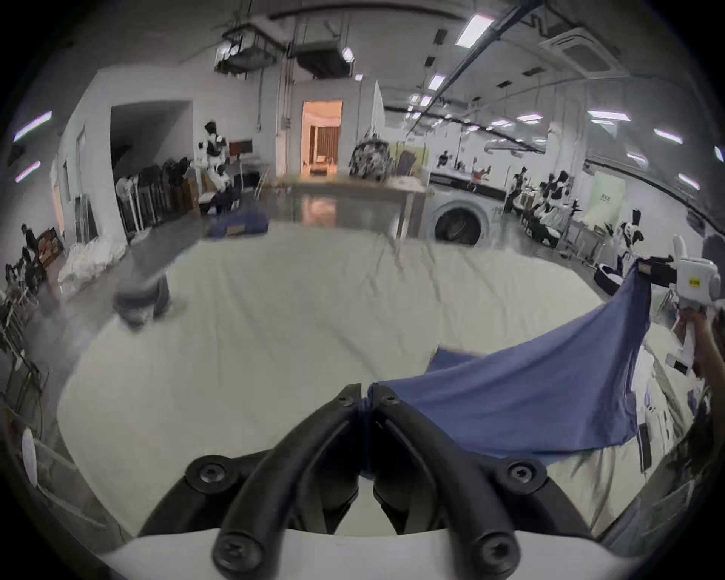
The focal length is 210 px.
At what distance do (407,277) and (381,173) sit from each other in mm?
857

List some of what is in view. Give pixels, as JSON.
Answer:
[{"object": "blue cloth", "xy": [510, 397]}]

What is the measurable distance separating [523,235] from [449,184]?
3590mm

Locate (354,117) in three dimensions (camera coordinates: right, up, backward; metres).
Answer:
(-0.238, 4.665, -4.575)

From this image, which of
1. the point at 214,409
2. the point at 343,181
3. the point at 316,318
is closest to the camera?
the point at 214,409

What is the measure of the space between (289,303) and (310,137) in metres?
6.544

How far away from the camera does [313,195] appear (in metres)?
1.250

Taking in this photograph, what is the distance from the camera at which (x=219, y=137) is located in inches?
89.76

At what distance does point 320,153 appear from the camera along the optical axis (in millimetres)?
5342

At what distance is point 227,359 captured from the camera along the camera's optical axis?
1.141 feet

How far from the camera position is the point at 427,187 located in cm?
124.9

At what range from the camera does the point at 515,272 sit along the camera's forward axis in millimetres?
742

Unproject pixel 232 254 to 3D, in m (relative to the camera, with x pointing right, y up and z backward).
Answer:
(-0.448, 0.125, -0.648)

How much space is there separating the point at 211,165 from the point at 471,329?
3.869 m

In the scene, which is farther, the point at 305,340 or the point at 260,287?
the point at 260,287

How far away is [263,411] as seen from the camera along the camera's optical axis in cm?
28.8

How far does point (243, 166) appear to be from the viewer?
3.985 meters

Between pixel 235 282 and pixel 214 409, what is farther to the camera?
pixel 235 282
